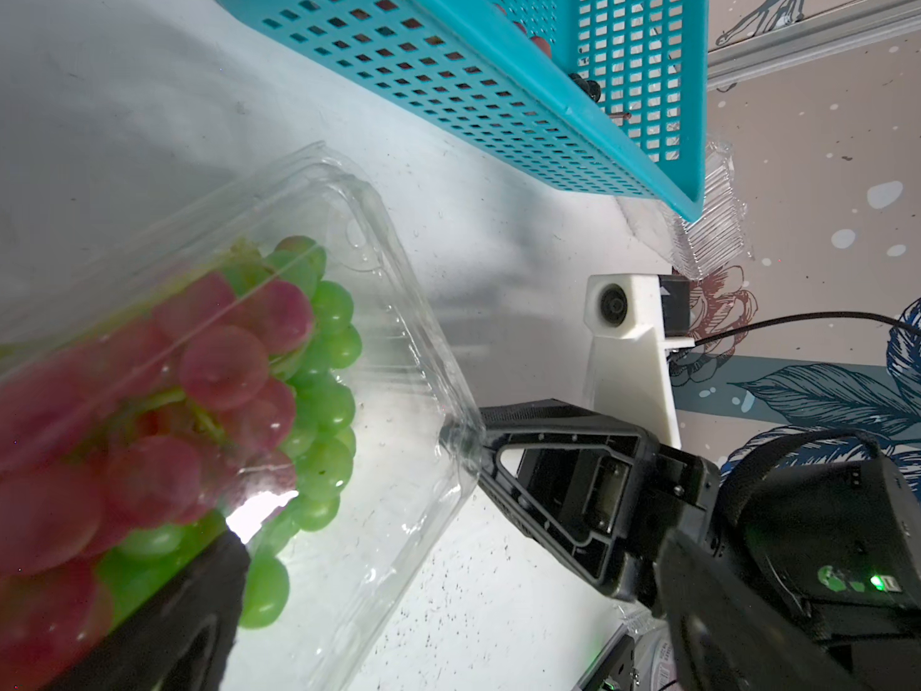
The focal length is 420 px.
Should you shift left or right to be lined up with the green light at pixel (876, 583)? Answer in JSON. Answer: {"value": "right"}
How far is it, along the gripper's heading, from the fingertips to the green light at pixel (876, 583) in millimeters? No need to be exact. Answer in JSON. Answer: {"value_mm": 45}
